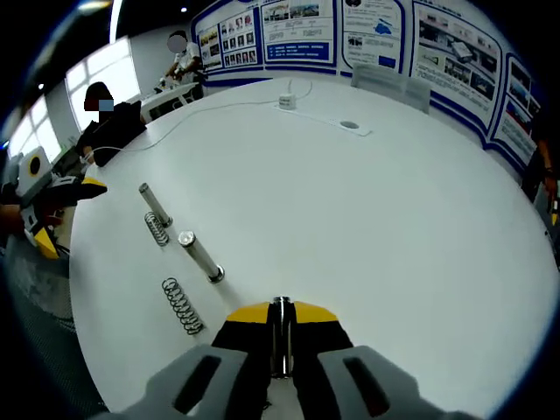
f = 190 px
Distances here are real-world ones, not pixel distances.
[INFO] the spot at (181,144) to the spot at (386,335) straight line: 17.3 in
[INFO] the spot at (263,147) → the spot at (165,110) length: 92.9 in
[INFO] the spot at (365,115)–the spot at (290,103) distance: 7.9 in
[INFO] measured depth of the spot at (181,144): 12.7 in
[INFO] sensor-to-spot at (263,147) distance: 11.0 in
